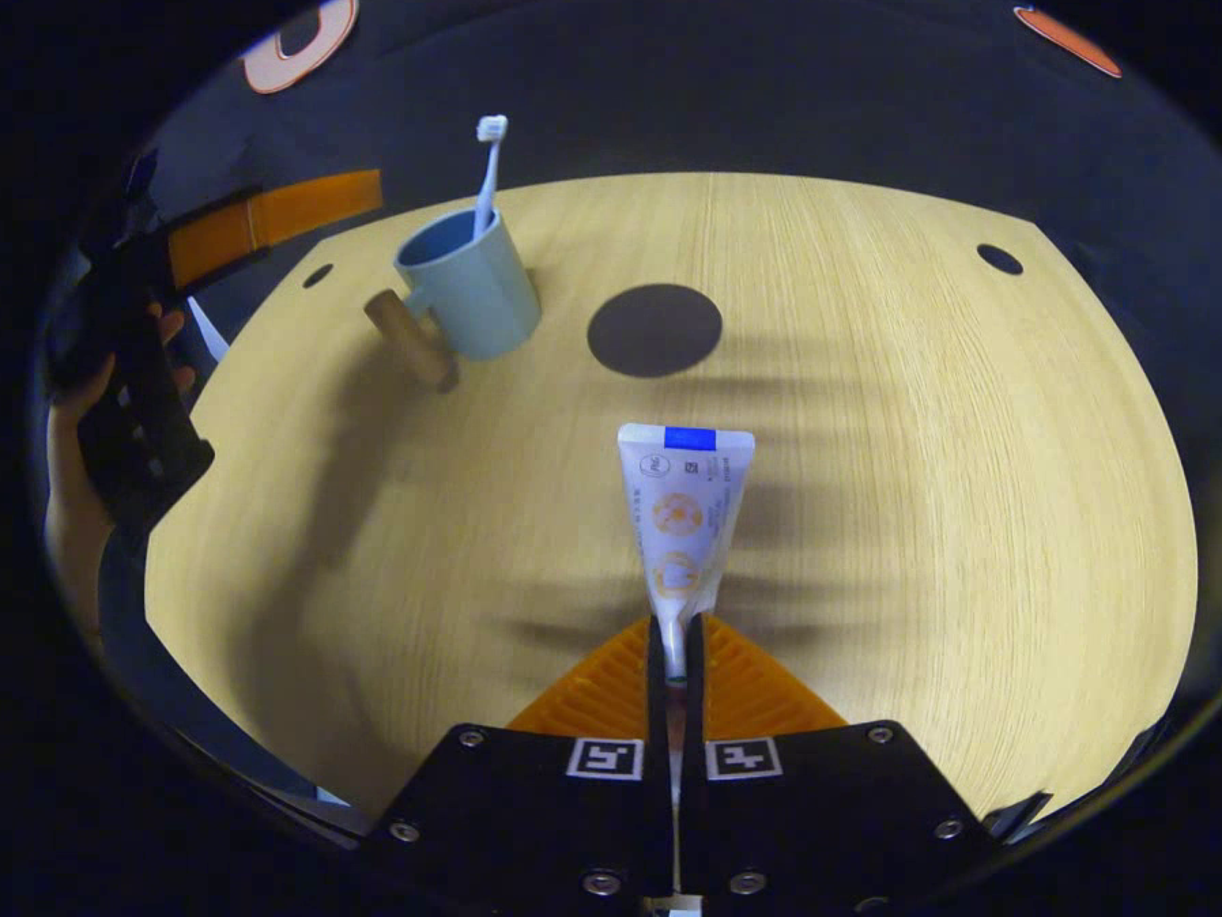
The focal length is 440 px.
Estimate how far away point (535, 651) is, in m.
0.197
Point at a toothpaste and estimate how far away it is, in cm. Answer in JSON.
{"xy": [682, 516], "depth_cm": 14.0}
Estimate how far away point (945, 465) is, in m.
0.225
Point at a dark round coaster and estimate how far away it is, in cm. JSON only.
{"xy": [656, 329], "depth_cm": 30.5}
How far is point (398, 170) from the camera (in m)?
0.398
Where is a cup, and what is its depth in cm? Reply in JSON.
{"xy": [472, 285], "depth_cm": 24.8}
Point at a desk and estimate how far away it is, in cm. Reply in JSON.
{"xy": [951, 482], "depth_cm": 21.9}
